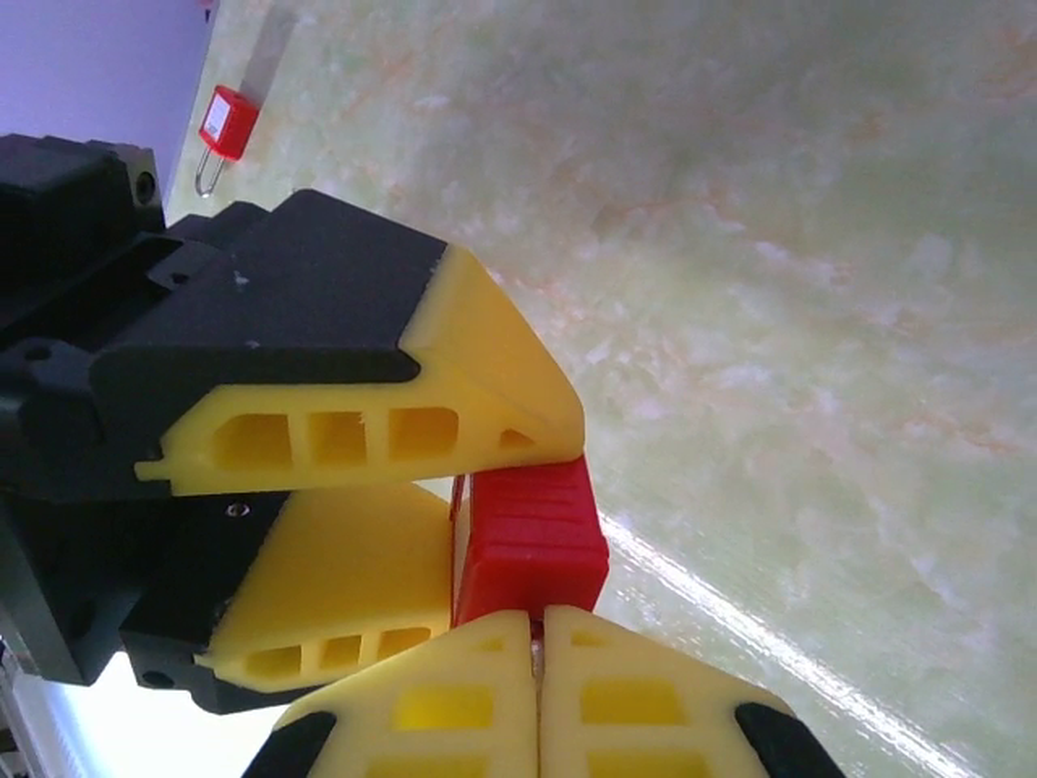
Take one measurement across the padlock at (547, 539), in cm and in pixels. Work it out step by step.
Actual span: about 2.0 cm
Endpoints: (467, 543), (605, 537)
Span in the image = sqrt((605 - 467)^2 + (543 - 537)^2) = 138 px
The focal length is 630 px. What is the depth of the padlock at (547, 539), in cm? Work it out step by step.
Distance from the camera = focal length * actual span / span in the image = 630 * 2.0 / 138 = 9.1 cm
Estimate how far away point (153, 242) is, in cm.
10.4
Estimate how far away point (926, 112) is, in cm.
23.8
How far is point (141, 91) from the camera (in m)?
0.61
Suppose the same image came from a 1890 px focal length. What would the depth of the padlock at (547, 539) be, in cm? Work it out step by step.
Distance from the camera = focal length * actual span / span in the image = 1890 * 2.0 / 138 = 27.4 cm
